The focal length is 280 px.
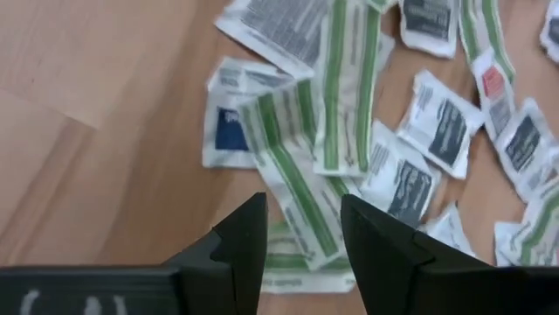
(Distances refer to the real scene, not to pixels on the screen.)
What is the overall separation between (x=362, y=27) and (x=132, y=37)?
0.108 meters

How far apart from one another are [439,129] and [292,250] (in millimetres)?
111

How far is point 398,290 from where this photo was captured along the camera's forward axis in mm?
65

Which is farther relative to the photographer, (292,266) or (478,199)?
(478,199)

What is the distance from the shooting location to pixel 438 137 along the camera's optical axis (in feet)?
0.533

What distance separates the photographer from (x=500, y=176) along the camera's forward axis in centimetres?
18.0

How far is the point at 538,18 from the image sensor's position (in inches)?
7.89

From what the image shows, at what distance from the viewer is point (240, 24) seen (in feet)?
0.414

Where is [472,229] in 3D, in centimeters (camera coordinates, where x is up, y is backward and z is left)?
(-4.2, -16.9, -11.5)

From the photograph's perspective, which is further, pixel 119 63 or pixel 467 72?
pixel 467 72

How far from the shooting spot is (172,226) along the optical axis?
0.380 ft

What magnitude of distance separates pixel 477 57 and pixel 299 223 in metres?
0.155

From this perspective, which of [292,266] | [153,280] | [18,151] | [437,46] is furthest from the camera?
[437,46]

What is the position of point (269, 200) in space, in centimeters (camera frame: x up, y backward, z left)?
(-1.9, -13.0, 0.5)

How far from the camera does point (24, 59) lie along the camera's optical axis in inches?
4.01

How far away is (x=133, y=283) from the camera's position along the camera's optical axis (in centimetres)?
3.4

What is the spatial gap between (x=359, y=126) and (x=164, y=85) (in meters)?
0.093

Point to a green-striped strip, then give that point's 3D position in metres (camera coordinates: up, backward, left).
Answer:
(297,189), at (-0.013, -0.130, -0.007)
